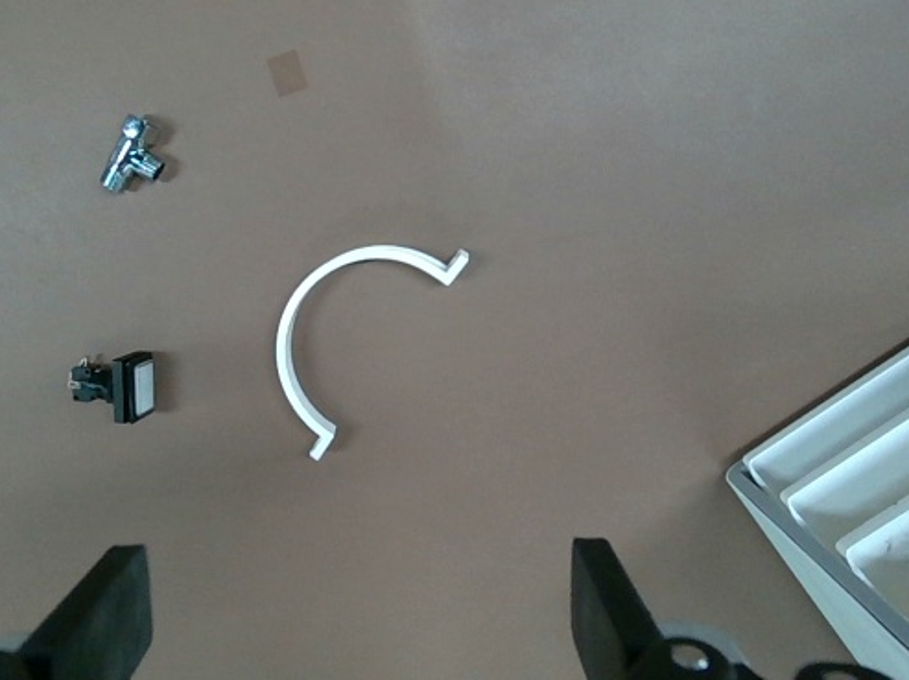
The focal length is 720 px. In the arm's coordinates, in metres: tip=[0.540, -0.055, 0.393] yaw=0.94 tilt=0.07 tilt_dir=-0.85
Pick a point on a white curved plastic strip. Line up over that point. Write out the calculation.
White curved plastic strip: pixel (447, 273)
Spot straight below the gripper: (404, 288)
Error right in the image ≈ 0.034 m
Error up in the image ≈ 0.013 m
Image right, in the arm's axes = (cos(yaw), sin(yaw)) = (cos(0.94), sin(0.94)) = (0.590, 0.808)
Image up, in the arm's axes = (-sin(yaw), cos(yaw)) = (-0.808, 0.590)
Move = error right · image right + error up · image up = 0.034 · (0.590, 0.808) + 0.013 · (-0.808, 0.590) = (0.010, 0.035) m
New position = tip + move = (0.540, -0.055) + (0.010, 0.035) = (0.550, -0.020) m
Length of the move = √(0.010² + 0.035²) = 0.036 m
Lined up already (within 0.02 m)? 0.036 ≥ 0.02, so no
